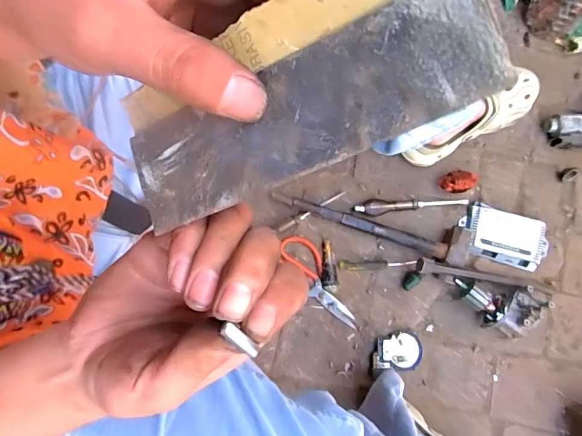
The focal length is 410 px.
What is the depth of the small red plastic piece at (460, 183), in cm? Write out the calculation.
Opposite edges: (438, 182), (477, 182)
Actual span ≈ 7.1 cm
Apparent span = 477 - 438 = 39 px
Distance from the camera = focal length * actual span / apparent span = 410 * 7.1 / 39 = 74.6 cm
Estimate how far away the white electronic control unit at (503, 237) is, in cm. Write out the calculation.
Opposite edges: (457, 223), (548, 250)
Actual span ≈ 17.1 cm
Apparent span = sqrt((548 - 457)^2 + (250 - 223)^2) = 95 px
Distance from the camera = focal length * actual span / apparent span = 410 * 17.1 / 95 = 73.8 cm
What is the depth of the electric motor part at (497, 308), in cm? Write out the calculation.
Opposite edges: (458, 292), (553, 306)
Actual span ≈ 16.6 cm
Apparent span = sqrt((553 - 458)^2 + (306 - 292)^2) = 96 px
Distance from the camera = focal length * actual span / apparent span = 410 * 16.6 / 96 = 70.9 cm
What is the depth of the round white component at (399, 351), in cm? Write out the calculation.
Opposite edges: (371, 355), (422, 355)
Actual span ≈ 9.0 cm
Apparent span = 422 - 371 = 51 px
Distance from the camera = focal length * actual span / apparent span = 410 * 9.0 / 51 = 72.4 cm
